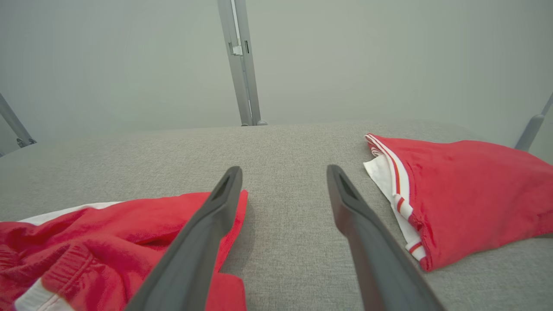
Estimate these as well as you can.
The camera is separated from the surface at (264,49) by 59.0 cm.
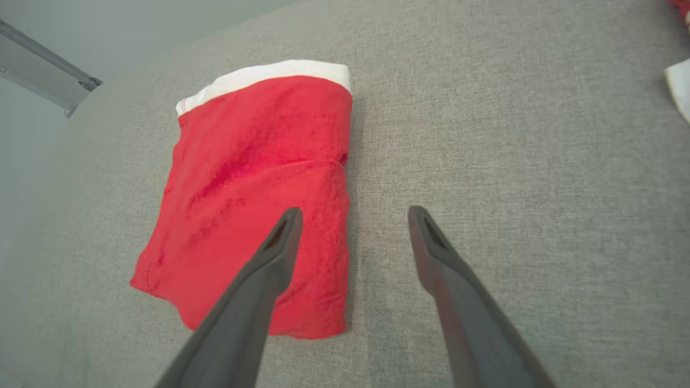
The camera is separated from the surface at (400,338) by 14.1 cm.
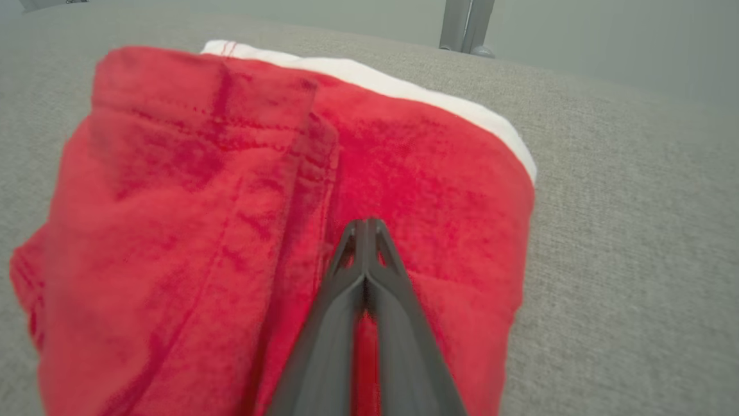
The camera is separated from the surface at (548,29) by 43.0 cm.
